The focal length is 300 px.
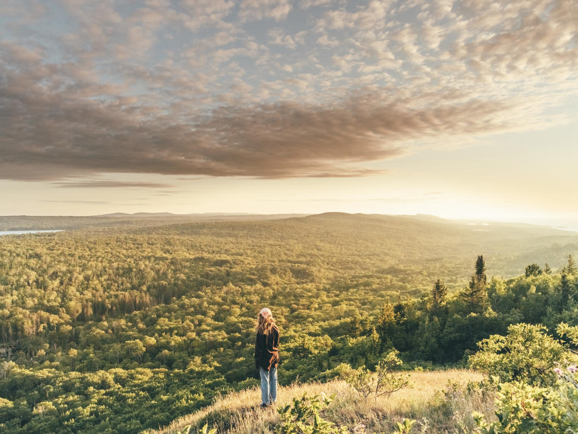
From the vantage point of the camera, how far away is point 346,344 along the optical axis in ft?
200

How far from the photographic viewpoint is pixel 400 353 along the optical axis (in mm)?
53565

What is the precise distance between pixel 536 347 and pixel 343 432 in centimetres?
924

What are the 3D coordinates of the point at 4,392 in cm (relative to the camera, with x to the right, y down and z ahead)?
(-7337, 4532, 7164)

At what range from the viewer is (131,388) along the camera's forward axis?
206 feet

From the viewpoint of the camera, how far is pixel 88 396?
203ft

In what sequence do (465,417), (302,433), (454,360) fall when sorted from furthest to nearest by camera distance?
1. (454,360)
2. (465,417)
3. (302,433)

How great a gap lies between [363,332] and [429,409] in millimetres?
60433

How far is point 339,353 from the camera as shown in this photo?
57776mm

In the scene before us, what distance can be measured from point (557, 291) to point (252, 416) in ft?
230

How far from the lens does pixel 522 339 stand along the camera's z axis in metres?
11.5

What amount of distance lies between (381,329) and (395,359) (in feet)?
166

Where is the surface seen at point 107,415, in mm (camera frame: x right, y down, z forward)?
(-34650, 37758, 54129)

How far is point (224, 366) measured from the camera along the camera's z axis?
6677 cm

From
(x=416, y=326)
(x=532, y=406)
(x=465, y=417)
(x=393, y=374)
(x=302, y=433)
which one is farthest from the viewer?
(x=416, y=326)

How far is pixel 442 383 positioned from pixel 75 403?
74118 millimetres

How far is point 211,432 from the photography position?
453cm

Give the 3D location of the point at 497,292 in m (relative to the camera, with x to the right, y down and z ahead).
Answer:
(45.62, 16.84, 68.94)

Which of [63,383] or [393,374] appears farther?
[63,383]

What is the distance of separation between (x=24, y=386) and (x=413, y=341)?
309 ft

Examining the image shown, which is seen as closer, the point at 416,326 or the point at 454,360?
the point at 454,360

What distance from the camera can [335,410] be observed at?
9.90m
